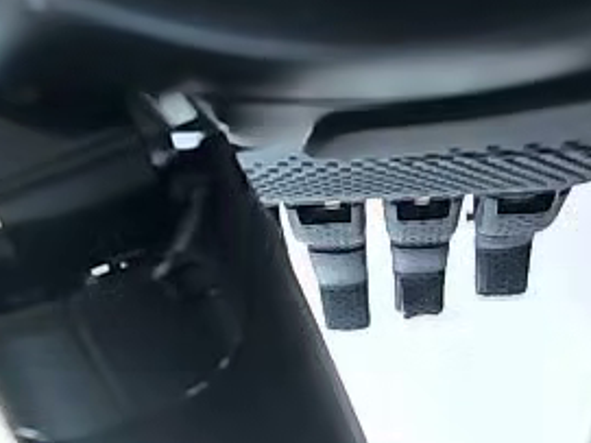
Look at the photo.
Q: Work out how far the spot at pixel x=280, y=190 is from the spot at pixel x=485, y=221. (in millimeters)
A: about 79 millimeters
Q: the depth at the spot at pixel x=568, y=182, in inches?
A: about 3 inches
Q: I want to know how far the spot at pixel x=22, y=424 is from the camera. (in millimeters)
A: about 63 millimeters
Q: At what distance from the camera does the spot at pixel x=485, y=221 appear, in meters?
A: about 0.15 meters
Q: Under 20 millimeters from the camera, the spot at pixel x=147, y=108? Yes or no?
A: no
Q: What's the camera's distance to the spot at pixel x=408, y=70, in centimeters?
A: about 6 centimeters
